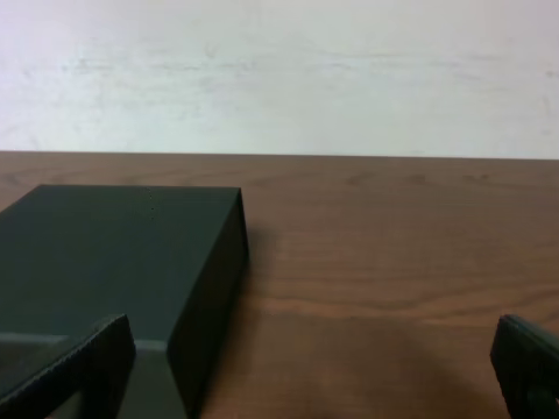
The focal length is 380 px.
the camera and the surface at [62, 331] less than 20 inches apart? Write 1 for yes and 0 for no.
1
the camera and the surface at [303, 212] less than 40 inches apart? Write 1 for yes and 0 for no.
1
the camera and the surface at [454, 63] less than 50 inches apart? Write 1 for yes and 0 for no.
1
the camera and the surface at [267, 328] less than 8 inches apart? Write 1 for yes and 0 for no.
0
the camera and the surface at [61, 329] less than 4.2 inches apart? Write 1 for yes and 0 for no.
0
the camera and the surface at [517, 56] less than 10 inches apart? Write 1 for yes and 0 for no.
0
